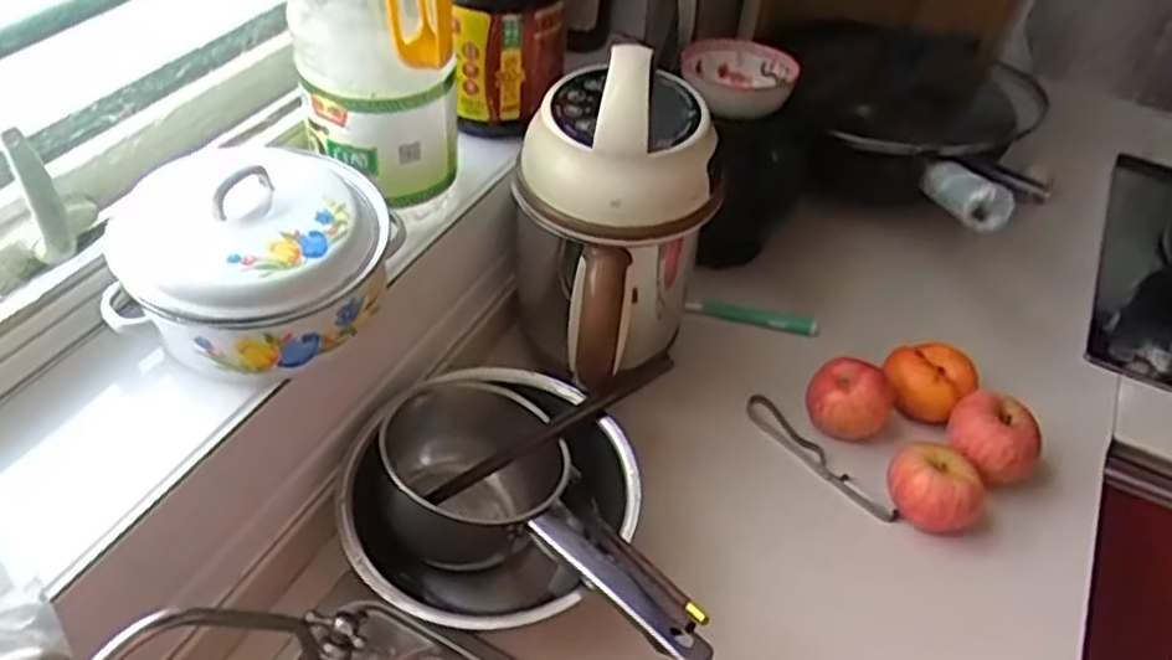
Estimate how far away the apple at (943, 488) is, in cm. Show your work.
Endpoints: (888, 488), (986, 488)
Physical span: about 8.1 cm
Span in the image = 986 - 888 = 98 px
Focal length: about 840 px
Depth = focal length * physical span / span in the image = 840 * 8.1 / 98 = 69.4 cm
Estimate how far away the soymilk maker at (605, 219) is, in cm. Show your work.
Endpoints: (647, 46), (543, 361)
Physical span: about 27.3 cm
Span in the image = sqrt((647 - 543)^2 + (361 - 46)^2) = 332 px
Depth = focal length * physical span / span in the image = 840 * 27.3 / 332 = 69.1 cm
